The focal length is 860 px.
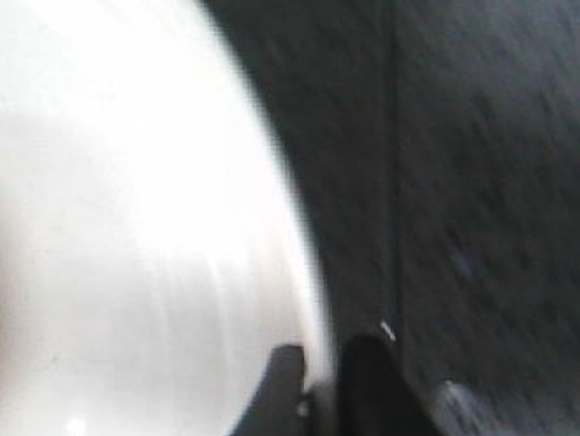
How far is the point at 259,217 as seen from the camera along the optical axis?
146mm

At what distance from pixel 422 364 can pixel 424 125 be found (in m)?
0.05

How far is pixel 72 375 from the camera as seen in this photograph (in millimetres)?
163

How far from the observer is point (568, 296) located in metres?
0.17

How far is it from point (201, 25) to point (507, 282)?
0.270 ft

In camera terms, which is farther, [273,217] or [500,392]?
[500,392]

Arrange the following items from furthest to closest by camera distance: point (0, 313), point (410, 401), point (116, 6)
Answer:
1. point (0, 313)
2. point (116, 6)
3. point (410, 401)

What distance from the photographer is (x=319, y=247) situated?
0.590 ft

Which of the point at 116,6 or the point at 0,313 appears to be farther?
the point at 0,313

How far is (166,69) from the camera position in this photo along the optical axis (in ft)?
0.48

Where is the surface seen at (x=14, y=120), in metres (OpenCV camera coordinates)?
(-0.050, -0.018, 0.159)

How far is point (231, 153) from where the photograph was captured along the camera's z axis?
0.483ft

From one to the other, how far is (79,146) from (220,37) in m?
0.04

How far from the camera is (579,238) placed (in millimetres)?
165

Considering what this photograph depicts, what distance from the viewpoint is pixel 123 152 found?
15.3 centimetres

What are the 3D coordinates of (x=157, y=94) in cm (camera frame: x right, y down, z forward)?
(-2.3, -2.1, 14.9)

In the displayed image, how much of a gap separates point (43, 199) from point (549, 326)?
99 mm

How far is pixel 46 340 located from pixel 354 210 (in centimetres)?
6.4

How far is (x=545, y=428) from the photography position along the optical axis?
171mm

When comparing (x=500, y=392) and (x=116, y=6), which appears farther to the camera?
(x=500, y=392)

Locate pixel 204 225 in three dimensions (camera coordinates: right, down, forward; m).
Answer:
(-0.015, 0.001, 0.150)

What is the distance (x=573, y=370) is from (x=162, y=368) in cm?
7.8

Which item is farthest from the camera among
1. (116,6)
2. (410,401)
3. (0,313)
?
(0,313)
